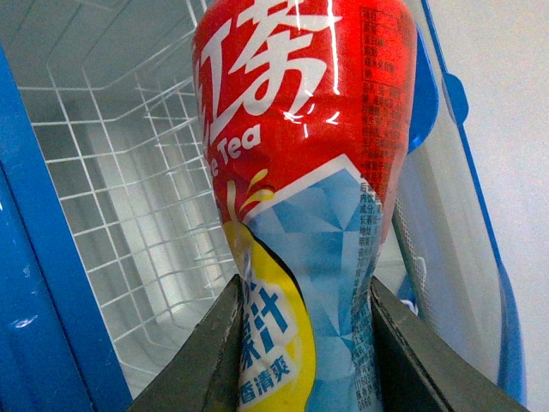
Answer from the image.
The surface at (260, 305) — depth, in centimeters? 7.3 cm
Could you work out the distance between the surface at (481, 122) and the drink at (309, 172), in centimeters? 54.7 cm
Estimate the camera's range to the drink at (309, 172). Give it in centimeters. 6.9 cm
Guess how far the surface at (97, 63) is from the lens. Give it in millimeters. 363 mm
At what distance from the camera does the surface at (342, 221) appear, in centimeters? 6.8 cm
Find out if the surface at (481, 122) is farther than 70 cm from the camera No
